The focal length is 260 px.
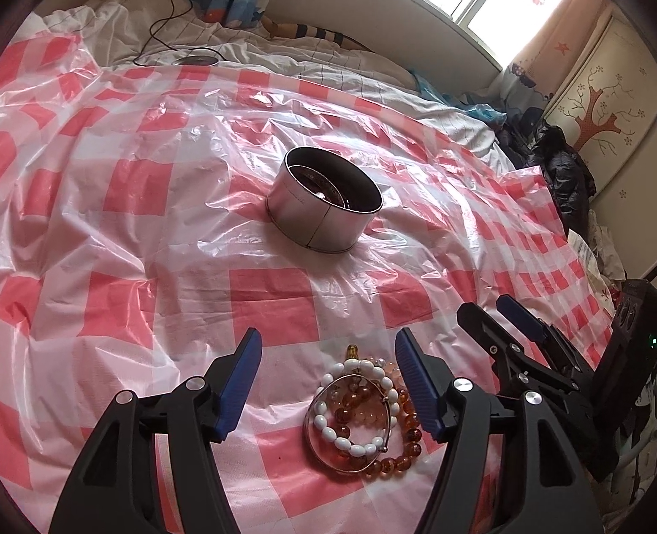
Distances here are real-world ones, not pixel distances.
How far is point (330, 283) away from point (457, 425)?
14.8 centimetres

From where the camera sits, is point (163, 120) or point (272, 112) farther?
point (272, 112)

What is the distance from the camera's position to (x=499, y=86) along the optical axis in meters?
0.872

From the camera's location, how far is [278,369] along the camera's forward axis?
15.5cm

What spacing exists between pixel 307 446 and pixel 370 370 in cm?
6.7

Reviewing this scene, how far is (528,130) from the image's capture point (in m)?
0.889

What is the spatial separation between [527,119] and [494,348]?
4.616 feet

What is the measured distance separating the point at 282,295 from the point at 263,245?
4.3cm

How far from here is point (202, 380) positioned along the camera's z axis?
76 mm

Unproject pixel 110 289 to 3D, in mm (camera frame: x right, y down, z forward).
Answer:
(-150, 15, 132)

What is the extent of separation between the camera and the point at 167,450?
0.087 m

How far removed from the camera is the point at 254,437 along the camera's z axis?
0.121 m

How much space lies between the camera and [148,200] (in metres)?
0.171

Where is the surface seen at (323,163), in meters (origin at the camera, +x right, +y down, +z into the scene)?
(-0.005, -0.106, 0.254)

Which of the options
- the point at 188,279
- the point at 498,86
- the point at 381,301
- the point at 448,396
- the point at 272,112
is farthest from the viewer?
the point at 498,86

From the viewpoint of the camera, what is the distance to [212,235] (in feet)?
0.588

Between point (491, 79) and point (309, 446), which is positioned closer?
point (309, 446)

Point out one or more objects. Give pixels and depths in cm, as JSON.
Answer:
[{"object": "round metal tin", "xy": [320, 206], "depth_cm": 19.5}]
